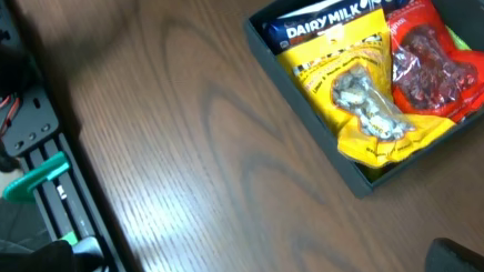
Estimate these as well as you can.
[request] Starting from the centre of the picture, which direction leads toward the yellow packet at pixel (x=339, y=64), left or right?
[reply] right
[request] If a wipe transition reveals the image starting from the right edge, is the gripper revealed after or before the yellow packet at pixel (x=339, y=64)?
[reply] after
